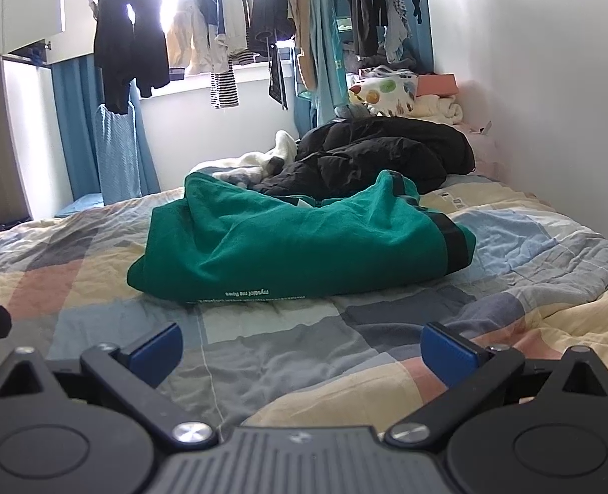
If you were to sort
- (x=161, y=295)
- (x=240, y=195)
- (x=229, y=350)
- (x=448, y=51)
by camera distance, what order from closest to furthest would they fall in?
(x=229, y=350)
(x=161, y=295)
(x=240, y=195)
(x=448, y=51)

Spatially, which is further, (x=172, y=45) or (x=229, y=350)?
(x=172, y=45)

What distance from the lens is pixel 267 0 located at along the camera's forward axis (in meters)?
1.417

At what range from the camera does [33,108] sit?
157.8cm

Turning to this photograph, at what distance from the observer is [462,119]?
7.045 feet

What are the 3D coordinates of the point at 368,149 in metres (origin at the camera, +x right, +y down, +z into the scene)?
(0.155, -0.236, 0.869)

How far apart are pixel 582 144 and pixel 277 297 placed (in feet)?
5.471

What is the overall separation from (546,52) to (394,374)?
1872 mm

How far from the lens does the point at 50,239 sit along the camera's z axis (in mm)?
903

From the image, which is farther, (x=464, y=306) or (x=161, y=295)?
(x=161, y=295)

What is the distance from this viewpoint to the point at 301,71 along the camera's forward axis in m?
1.687

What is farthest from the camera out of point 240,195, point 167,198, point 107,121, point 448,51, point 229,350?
point 448,51

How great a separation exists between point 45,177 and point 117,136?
0.543m

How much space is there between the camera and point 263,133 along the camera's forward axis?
265.2cm

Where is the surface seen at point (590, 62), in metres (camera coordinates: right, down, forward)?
(1.296, -0.823, 1.145)

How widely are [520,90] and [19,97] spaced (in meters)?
2.656

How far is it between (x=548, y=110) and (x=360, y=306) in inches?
66.95

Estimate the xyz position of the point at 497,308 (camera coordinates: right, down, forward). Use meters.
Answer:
(0.234, 0.075, 0.404)

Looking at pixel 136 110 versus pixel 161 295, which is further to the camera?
pixel 136 110

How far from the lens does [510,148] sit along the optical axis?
5.991ft

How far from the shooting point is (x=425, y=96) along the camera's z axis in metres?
1.901

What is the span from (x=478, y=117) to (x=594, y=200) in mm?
924

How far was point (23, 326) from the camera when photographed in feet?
1.721
